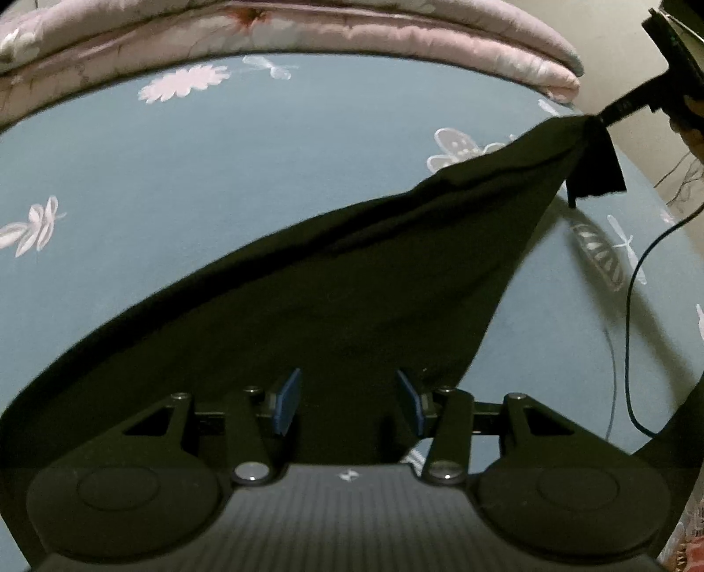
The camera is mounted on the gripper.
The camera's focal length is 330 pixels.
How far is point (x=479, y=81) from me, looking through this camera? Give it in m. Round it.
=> 0.56
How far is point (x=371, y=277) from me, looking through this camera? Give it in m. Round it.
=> 0.24
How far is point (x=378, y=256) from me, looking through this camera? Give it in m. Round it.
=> 0.25
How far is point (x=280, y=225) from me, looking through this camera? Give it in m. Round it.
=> 0.27
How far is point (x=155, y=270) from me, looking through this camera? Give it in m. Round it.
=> 0.23
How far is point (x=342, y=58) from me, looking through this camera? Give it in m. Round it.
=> 0.49
